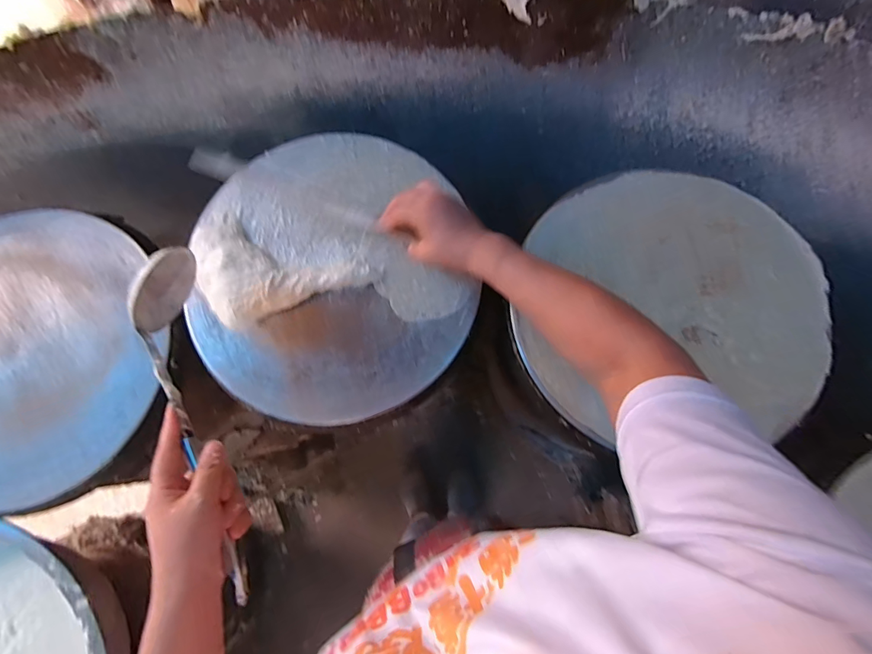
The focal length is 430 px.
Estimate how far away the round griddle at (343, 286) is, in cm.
53.1
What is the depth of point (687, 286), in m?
0.507
